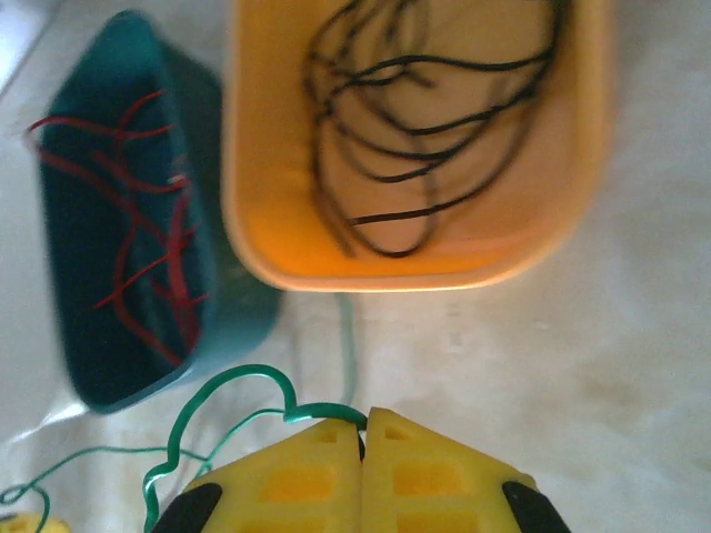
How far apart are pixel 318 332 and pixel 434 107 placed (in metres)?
0.14

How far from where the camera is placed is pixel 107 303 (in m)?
0.33

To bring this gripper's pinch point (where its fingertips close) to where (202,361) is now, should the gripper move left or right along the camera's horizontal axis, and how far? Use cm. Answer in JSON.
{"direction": "left", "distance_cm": 7.9}

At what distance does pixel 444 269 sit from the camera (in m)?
0.21

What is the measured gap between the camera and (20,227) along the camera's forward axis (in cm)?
44.2

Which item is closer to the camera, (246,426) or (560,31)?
(560,31)

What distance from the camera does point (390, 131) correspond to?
23.6 cm

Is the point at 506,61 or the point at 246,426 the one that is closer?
the point at 506,61

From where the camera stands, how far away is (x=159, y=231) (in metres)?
0.35

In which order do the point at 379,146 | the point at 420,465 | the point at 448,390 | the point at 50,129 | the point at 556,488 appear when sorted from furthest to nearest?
1. the point at 50,129
2. the point at 379,146
3. the point at 448,390
4. the point at 556,488
5. the point at 420,465

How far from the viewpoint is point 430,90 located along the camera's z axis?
0.737ft

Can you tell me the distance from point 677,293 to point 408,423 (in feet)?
0.47

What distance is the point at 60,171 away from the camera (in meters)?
0.34

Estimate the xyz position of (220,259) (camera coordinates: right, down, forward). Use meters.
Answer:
(-0.069, -0.006, 0.222)

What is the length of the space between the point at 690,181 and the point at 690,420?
91mm

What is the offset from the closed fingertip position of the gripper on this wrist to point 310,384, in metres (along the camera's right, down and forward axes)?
(-0.028, 0.033, 0.168)

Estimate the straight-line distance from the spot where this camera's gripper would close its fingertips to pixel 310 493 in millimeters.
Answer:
25

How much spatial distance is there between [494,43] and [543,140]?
5.6 centimetres

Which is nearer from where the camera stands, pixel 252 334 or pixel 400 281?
pixel 400 281

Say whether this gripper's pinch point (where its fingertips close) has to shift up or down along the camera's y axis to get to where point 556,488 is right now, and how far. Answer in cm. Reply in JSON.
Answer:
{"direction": "down", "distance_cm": 5.8}

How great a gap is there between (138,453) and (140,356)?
9.1 centimetres

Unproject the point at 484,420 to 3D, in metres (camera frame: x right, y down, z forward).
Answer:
(0.061, 0.070, 0.204)

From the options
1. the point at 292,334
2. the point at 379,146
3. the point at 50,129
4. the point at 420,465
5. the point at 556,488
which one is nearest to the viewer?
the point at 420,465

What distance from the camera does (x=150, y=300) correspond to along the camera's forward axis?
0.34 metres

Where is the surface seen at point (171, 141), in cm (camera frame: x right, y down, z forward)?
(-14.7, -10.3, 34.6)

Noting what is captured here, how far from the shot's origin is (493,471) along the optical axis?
66 millimetres

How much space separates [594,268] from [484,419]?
8.4 centimetres
